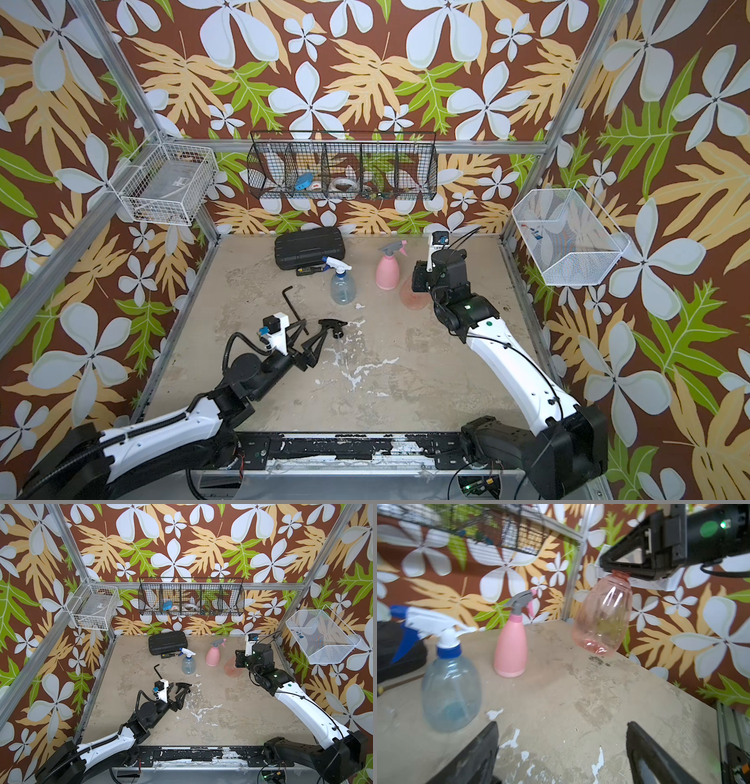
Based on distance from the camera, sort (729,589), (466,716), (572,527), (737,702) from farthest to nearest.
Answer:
1. (572,527)
2. (737,702)
3. (729,589)
4. (466,716)

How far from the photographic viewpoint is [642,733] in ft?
0.258

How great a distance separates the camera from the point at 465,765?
0.208 feet

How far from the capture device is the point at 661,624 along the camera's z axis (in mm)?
616

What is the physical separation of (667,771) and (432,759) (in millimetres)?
308

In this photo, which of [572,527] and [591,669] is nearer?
[591,669]

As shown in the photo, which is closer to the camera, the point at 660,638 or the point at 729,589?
the point at 729,589

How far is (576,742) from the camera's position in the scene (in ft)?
0.999

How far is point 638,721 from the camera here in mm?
387

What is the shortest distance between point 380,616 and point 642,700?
728 mm

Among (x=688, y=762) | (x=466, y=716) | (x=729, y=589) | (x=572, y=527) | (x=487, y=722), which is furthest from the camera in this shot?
(x=572, y=527)

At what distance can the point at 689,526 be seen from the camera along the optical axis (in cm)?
18.0

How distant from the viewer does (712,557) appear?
186mm

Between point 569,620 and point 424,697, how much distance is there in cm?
76.5

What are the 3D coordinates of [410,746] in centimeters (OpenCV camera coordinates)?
(-23.0, 14.4, 23.6)

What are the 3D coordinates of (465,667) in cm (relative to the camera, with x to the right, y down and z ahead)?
(-15.8, 3.5, 25.1)

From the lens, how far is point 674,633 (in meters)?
0.593

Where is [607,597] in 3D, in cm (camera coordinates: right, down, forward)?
(6.6, -6.5, 23.3)

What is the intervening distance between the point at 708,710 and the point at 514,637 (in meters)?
0.619

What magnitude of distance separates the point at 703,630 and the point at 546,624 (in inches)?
24.02

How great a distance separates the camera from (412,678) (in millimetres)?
329

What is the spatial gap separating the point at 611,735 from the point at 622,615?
0.245 metres

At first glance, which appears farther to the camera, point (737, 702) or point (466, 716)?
point (737, 702)
